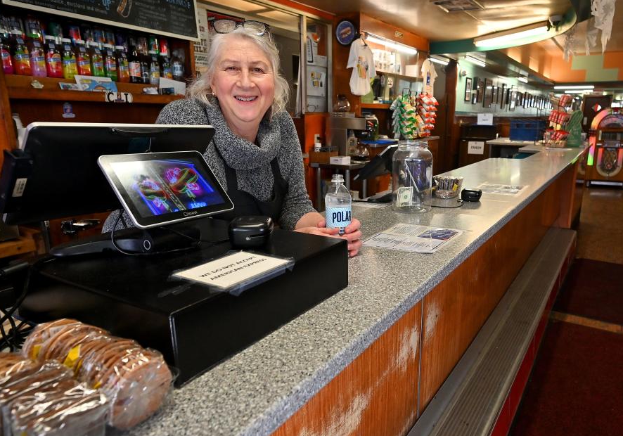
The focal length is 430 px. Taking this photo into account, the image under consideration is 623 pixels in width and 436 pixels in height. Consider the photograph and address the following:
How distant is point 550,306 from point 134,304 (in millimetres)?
2697

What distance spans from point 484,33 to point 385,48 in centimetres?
180

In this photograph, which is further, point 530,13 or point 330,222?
point 530,13

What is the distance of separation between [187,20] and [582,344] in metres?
3.74

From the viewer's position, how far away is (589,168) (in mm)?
8839

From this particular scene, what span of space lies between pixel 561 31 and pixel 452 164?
141 inches

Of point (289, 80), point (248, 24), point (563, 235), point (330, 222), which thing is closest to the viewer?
point (330, 222)

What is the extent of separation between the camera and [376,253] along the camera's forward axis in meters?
1.28

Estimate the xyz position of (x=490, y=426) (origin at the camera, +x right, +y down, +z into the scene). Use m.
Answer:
(0.54, 0.63, 1.32)

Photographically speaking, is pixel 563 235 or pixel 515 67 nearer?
pixel 563 235

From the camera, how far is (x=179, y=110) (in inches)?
61.0

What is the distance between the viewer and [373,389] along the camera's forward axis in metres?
0.97

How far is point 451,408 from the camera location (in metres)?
1.33

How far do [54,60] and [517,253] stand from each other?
3.08 m

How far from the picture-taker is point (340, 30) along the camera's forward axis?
5801 mm

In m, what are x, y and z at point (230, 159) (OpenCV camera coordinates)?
(-0.29, -0.21, 1.60)

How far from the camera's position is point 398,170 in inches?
80.8

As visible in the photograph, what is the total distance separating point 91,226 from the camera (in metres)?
2.54

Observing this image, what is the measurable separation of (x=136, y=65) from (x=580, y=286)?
398 centimetres

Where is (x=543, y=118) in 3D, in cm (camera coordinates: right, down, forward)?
(367, -158, 679)

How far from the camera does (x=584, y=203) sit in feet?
23.0

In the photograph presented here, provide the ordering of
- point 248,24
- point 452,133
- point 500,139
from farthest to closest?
1. point 452,133
2. point 500,139
3. point 248,24
